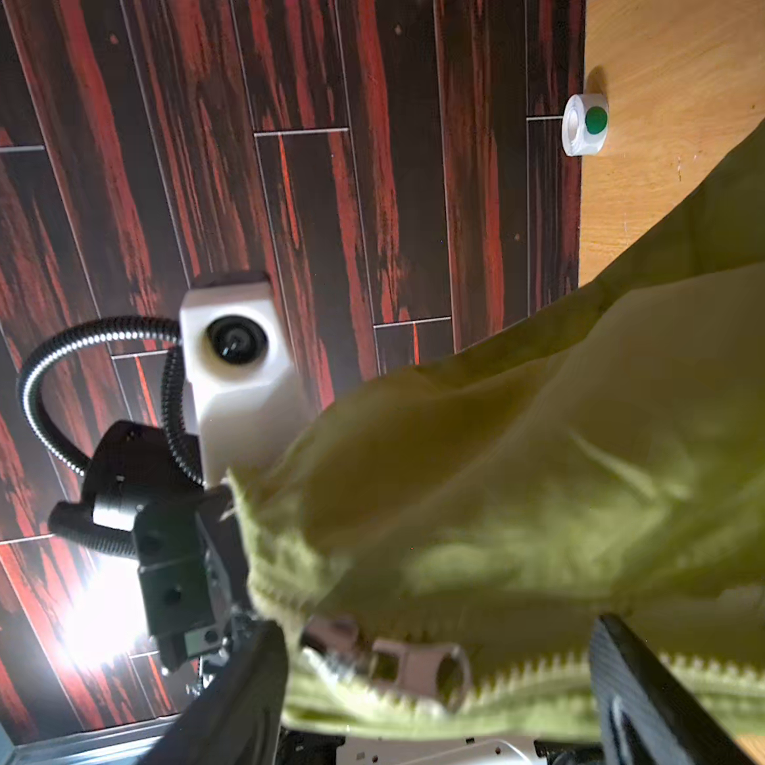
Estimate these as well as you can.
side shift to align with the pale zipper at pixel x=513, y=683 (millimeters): 18 to the right
